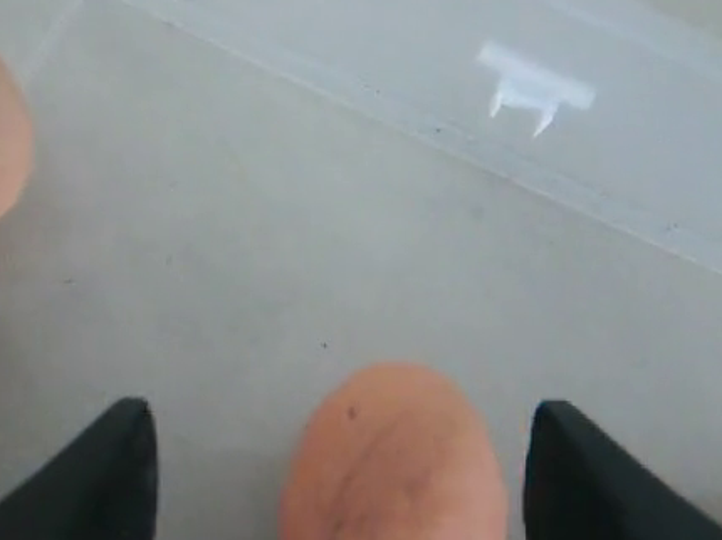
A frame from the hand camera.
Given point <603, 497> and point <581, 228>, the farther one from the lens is point <581, 228>.
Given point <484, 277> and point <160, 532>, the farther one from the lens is point <484, 277>.
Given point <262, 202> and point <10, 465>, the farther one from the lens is point <262, 202>.
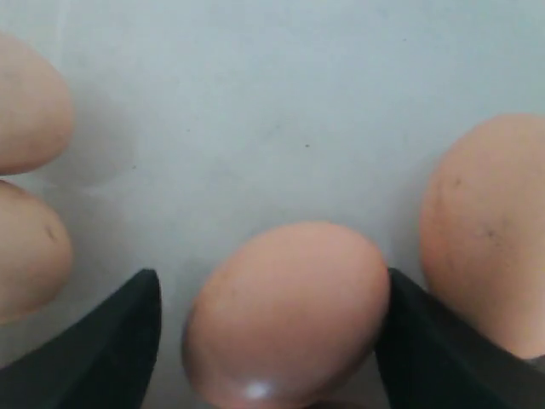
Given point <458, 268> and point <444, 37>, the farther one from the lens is point <444, 37>.
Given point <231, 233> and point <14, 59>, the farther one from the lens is point <231, 233>.
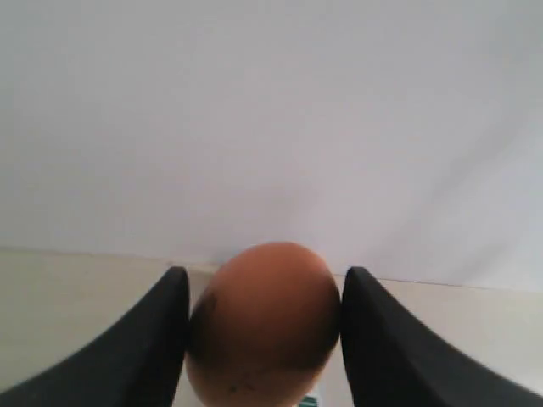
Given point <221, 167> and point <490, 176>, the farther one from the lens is point <490, 176>.
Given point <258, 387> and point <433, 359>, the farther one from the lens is point <258, 387>.
